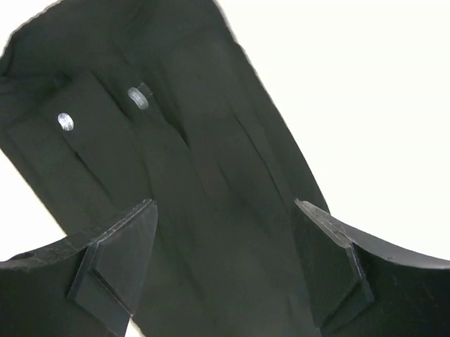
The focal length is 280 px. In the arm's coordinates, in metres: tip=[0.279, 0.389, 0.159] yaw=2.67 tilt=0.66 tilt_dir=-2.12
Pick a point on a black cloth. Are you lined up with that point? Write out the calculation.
Black cloth: pixel (210, 141)
Spot straight below the gripper: (212, 156)
Gap right in the picture ~ -0.001 m
Gap up in the picture ~ 0.016 m
Picture right, in the arm's axes = (cos(yaw), sin(yaw)) = (cos(2.67), sin(2.67)) = (-0.891, 0.454)
Picture up, in the arm's axes = (-sin(yaw), cos(yaw)) = (-0.454, -0.891)
Move = gap right * picture right + gap up * picture up = -0.001 * (-0.891, 0.454) + 0.016 * (-0.454, -0.891) = (-0.006, -0.015) m
Goal = tip + move = (0.279, 0.389) + (-0.006, -0.015) = (0.273, 0.374) m
Distance to move = sqrt((-0.006)**2 + (-0.015)**2) = 0.016 m
Lined up (within 0.02 m)? 0.016 < 0.02, so yes
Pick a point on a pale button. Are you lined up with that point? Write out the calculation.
Pale button: pixel (65, 121)
Spot straight below the gripper: (212, 156)
Gap right in the picture ~ -0.147 m
Gap up in the picture ~ 0.037 m
Picture right, in the arm's axes = (cos(yaw), sin(yaw)) = (cos(2.67), sin(2.67)) = (-0.891, 0.454)
Picture up, in the arm's axes = (-sin(yaw), cos(yaw)) = (-0.454, -0.891)
Move = gap right * picture right + gap up * picture up = -0.147 * (-0.891, 0.454) + 0.037 * (-0.454, -0.891) = (0.114, -0.100) m
Goal = tip + move = (0.279, 0.389) + (0.114, -0.100) = (0.393, 0.289) m
Distance to move = sqrt(0.114**2 + (-0.100)**2) = 0.152 m
Lined up (within 0.02 m)? 0.152 >= 0.02, so no
